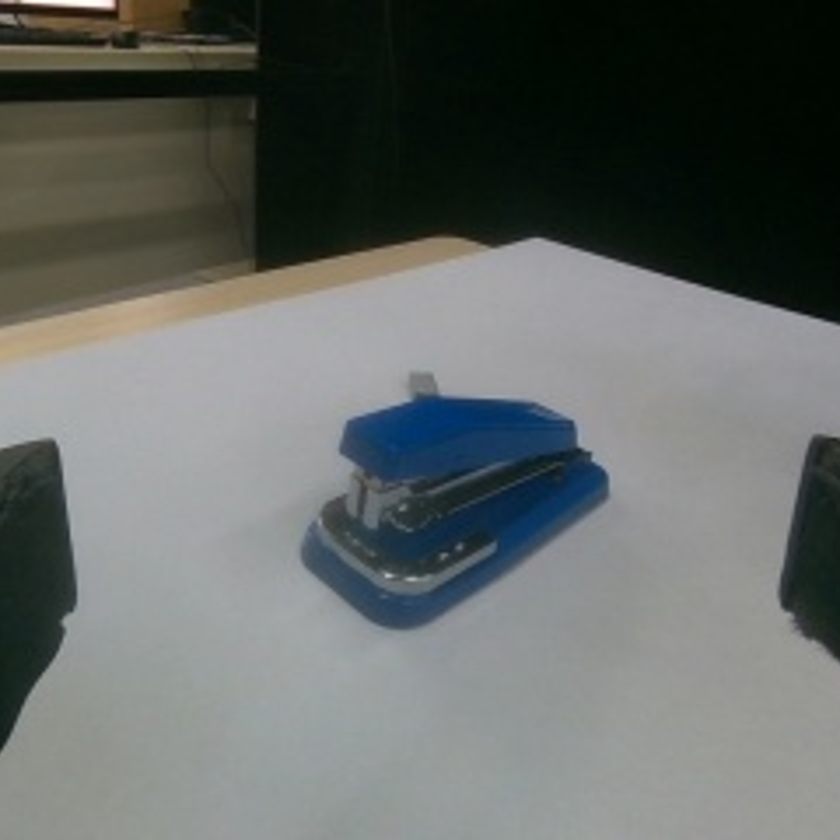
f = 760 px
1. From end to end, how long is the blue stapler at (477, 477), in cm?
approx. 11.1 centimeters
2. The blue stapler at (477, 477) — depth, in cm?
approx. 28.4 centimeters
